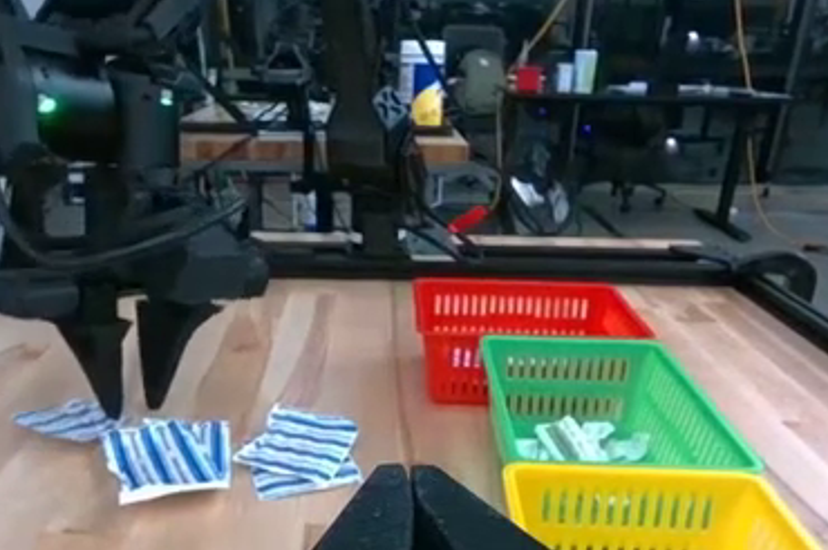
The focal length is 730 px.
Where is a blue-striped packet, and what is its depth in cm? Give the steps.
Pixel: (305, 441)
Endpoints: (259, 437), (349, 452)
Size in pixels = √((349 - 259)² + (452 - 437)²) = 91 px
True size ≈ 5.6 cm
Depth = focal length × true size / size in pixels = 730 × 5.6 / 91 = 44.9 cm
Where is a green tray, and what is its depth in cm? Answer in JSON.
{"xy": [594, 381], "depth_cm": 45.7}
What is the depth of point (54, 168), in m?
0.383
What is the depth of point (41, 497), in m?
0.391
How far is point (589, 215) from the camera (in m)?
4.211
